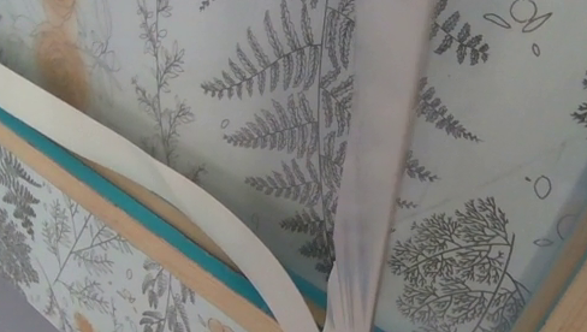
What is the depth value of the point at (513, 221)?
About 14 centimetres
Can you tell if the point at (482, 239) is more than 20 centimetres away from the camera?
No
How far is the point at (513, 221) located from the point at (196, 249)?
About 12 centimetres
Where along the depth axis is the point at (488, 24), counting from the camera?
About 13 centimetres
Determine the distance from the point at (444, 295) to the point at (488, 24).
About 8 centimetres
